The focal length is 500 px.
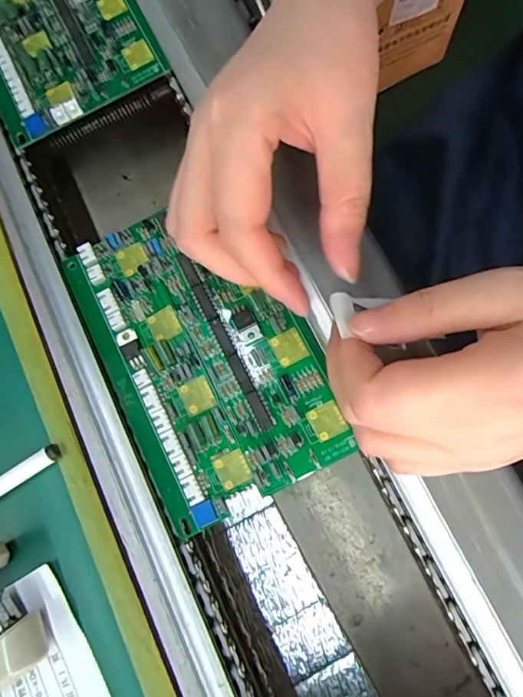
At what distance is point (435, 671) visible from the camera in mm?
299

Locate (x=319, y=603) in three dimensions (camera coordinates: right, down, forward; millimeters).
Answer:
(36, 159, 307)

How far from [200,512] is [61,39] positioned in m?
0.278

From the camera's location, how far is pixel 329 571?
31.6 cm

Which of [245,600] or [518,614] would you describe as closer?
[518,614]

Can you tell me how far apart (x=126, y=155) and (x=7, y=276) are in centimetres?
18.1

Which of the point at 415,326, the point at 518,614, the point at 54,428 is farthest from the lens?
the point at 54,428

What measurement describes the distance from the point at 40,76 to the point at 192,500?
251mm

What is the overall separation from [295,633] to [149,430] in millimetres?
169

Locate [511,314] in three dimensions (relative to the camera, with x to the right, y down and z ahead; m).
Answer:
(0.083, -0.011, 0.163)

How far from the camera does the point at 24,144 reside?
0.280 m

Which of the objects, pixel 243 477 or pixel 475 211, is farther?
pixel 475 211

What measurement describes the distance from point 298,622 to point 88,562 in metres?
0.148

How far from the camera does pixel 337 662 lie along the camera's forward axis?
29.9cm

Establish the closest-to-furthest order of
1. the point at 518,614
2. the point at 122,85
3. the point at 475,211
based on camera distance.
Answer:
1. the point at 518,614
2. the point at 122,85
3. the point at 475,211

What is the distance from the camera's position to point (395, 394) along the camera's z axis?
0.154 metres

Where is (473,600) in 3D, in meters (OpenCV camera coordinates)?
(0.089, 0.105, 0.208)

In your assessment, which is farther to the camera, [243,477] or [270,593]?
[270,593]

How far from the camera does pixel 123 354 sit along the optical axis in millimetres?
246

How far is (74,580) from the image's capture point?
0.222m

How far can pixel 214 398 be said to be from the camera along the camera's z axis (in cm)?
24.0

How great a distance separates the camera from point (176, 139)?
38.4 cm

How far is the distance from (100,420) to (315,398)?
103mm
